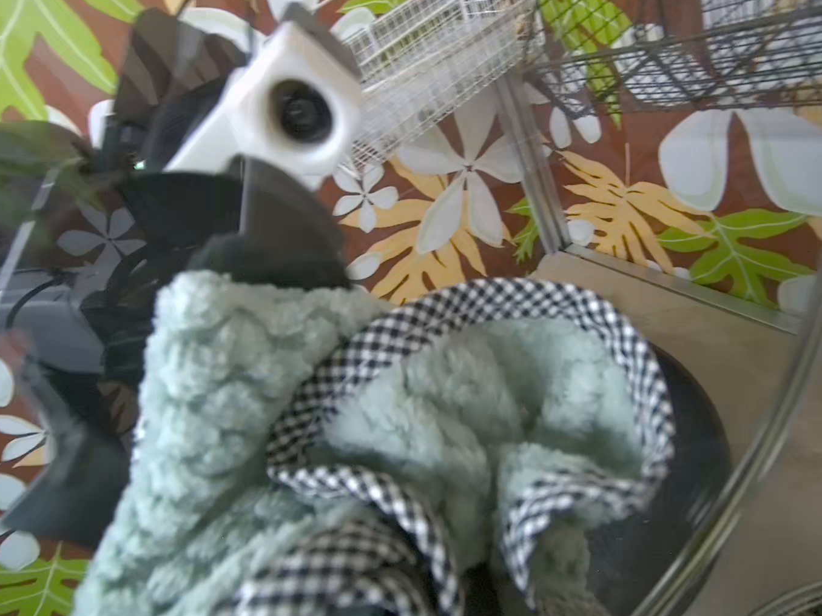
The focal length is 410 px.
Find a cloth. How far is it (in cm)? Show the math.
Pixel: (367, 447)
Edges: (131, 477), (655, 489)
Apparent size = √((655 - 131)² + (489 - 477)²) = 524 px
Actual size ≈ 8.8 cm
Distance from the camera = focal length · actual size / apparent size = 410 · 8.8 / 524 = 6.9 cm
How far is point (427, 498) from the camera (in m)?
0.075
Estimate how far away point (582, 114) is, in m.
0.548
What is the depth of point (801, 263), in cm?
41.7
